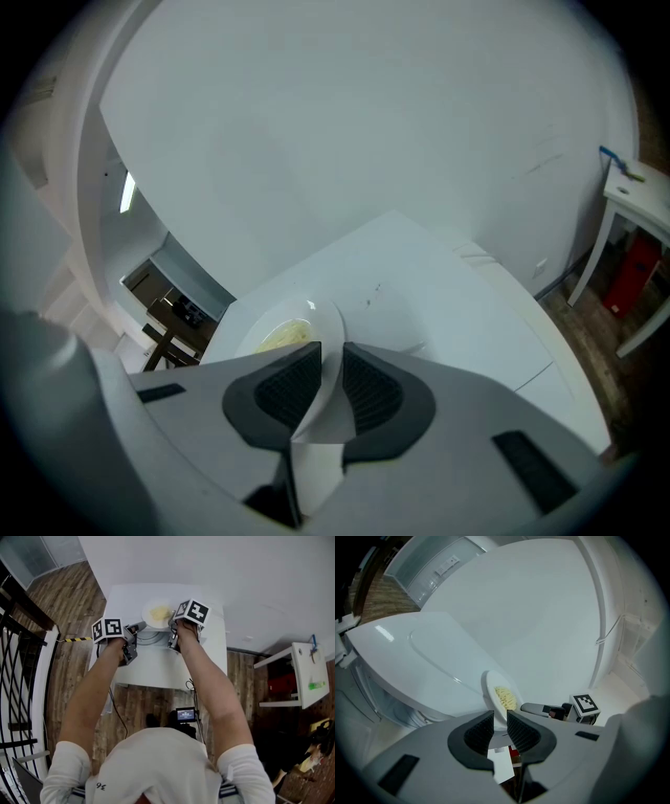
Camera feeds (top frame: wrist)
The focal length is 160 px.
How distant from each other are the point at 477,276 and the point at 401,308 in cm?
6.7

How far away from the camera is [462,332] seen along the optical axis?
80 mm

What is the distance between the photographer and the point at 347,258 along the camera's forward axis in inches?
9.14

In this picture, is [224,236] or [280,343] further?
[224,236]

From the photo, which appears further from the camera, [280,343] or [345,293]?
[345,293]

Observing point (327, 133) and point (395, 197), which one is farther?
point (395, 197)

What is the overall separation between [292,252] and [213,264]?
0.324m

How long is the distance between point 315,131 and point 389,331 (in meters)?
0.381

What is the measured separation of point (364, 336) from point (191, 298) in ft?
14.608

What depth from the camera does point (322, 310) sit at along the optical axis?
147 mm

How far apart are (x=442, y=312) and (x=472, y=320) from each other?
2.2 centimetres

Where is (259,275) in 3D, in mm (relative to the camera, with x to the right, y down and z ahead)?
(-250, 28, 510)

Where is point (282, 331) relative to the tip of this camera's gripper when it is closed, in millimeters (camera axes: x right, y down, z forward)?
(-46, 13, 47)

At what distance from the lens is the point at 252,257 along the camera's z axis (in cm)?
46.7

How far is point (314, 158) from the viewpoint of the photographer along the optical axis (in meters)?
0.307

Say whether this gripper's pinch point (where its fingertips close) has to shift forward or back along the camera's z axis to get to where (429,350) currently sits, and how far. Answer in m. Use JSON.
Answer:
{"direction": "back", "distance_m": 0.021}

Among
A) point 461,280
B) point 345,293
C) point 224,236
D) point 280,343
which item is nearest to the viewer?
point 461,280

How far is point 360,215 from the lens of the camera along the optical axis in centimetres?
37.8

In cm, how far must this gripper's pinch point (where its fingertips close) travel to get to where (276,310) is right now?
9.8

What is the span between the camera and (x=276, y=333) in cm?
15.4

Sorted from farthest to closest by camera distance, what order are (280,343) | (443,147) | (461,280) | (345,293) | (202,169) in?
(202,169) → (443,147) → (345,293) → (280,343) → (461,280)

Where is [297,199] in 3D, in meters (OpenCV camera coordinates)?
(-0.087, -0.167, 0.363)

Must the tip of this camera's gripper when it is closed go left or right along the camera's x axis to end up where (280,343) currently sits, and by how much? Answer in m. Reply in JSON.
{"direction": "left", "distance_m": 0.047}

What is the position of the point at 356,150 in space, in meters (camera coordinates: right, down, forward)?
(0.049, -0.253, 0.293)

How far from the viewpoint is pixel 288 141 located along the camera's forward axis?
0.285m

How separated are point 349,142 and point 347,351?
1.227ft

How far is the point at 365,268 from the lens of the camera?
0.188 m
